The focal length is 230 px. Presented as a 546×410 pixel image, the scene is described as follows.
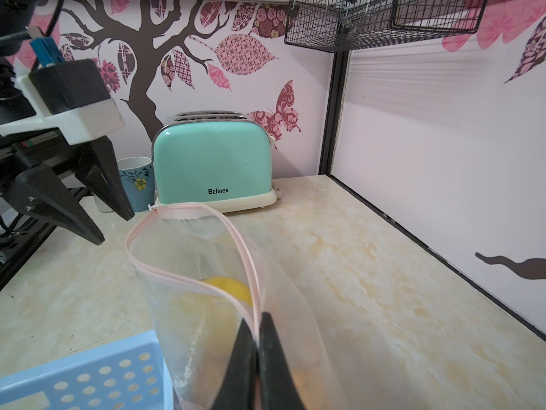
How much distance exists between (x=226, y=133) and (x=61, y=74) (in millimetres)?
331

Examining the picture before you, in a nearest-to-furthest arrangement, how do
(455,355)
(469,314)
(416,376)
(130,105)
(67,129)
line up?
(67,129) → (416,376) → (455,355) → (469,314) → (130,105)

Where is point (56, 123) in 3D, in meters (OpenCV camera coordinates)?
(-0.145, -0.051, 0.142)

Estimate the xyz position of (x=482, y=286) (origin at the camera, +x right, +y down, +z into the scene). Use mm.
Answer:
(349, 126, 414)

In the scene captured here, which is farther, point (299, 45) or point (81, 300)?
point (299, 45)

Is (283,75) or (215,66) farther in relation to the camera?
(283,75)

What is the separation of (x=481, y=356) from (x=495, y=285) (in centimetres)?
15.9

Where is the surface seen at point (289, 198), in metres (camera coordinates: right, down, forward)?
(0.040, -0.018, 0.613)

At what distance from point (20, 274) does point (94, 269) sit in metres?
0.109

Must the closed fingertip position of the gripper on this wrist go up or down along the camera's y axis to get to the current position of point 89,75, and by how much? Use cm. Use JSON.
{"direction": "up", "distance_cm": 12.8}

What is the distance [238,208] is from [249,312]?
1.424 feet

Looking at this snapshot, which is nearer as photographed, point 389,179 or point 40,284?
point 40,284

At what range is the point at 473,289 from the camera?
37.8cm

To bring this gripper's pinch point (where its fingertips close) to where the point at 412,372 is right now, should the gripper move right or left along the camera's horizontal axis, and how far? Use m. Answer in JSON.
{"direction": "right", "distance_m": 0.157}

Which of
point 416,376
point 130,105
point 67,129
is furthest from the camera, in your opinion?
point 130,105

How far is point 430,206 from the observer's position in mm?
488

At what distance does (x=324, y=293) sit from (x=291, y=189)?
0.353 meters

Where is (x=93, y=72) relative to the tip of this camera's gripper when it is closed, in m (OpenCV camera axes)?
(-0.116, -0.131, 0.048)

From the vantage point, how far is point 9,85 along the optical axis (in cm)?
17.8

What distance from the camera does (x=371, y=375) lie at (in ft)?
0.864

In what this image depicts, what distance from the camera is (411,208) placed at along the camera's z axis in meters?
0.527

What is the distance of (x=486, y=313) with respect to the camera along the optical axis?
1.124 ft

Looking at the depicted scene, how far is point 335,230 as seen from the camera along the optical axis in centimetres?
49.6

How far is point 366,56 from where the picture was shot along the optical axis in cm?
59.9

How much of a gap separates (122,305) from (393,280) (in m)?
0.409

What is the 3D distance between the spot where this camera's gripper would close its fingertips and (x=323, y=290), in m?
0.283

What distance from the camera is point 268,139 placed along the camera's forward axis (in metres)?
0.493
